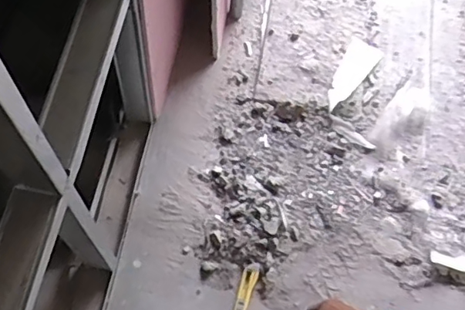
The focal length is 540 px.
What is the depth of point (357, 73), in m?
1.55
